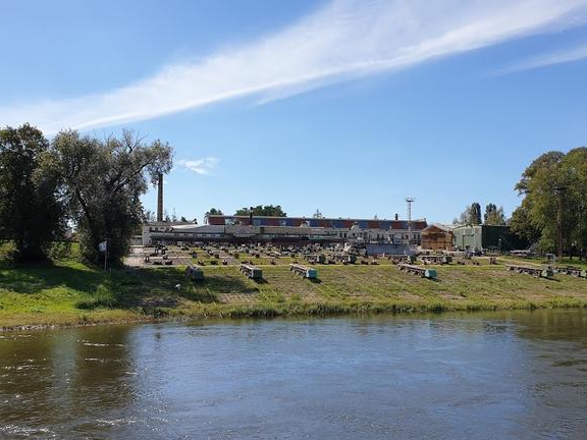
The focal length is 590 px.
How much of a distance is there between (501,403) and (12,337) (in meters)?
26.6

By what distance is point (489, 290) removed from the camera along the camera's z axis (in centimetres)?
5458

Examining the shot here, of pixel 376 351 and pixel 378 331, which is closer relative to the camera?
pixel 376 351

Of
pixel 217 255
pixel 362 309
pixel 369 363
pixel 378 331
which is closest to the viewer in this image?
pixel 369 363

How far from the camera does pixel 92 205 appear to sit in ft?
181

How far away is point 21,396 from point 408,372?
15.3m

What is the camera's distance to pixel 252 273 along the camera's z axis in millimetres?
55366

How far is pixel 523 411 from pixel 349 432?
6449 millimetres

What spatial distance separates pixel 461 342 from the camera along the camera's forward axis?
3237 cm

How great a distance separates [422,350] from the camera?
2993 cm

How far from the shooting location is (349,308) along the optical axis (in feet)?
150

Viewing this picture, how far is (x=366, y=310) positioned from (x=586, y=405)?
25.5 metres

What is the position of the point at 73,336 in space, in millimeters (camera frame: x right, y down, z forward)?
(-12540, 6673, 34044)

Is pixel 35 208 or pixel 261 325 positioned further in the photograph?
pixel 35 208

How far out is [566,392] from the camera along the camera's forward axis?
22.1m

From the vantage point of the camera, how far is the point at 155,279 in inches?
2049

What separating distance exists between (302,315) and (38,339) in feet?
59.8

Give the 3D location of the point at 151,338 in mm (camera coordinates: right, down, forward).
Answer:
(-7994, 6689, 33377)

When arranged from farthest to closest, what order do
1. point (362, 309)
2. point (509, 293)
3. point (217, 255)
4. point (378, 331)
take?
point (217, 255) → point (509, 293) → point (362, 309) → point (378, 331)

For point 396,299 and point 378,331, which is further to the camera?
point 396,299

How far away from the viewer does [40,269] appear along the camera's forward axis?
175ft

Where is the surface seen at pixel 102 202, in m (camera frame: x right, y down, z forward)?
(-17.67, -1.65, 55.06)

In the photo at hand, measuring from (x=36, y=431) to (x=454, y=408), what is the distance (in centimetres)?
1342
